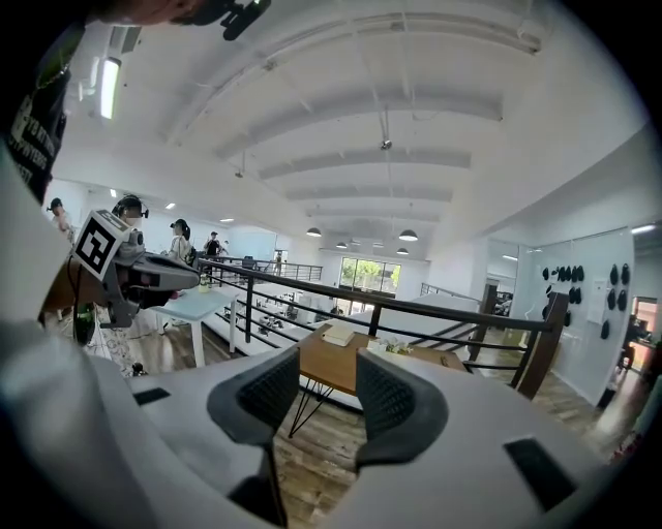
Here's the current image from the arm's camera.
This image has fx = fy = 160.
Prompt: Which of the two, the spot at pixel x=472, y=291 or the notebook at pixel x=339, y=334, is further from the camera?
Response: the spot at pixel x=472, y=291

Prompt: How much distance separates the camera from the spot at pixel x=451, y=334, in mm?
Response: 2039 mm

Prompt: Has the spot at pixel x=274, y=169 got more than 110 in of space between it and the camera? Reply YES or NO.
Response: YES

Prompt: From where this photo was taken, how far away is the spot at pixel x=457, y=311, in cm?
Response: 90.9 cm

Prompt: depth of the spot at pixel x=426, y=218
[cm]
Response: 496.6 cm

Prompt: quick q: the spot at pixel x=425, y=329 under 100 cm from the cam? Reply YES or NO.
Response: NO

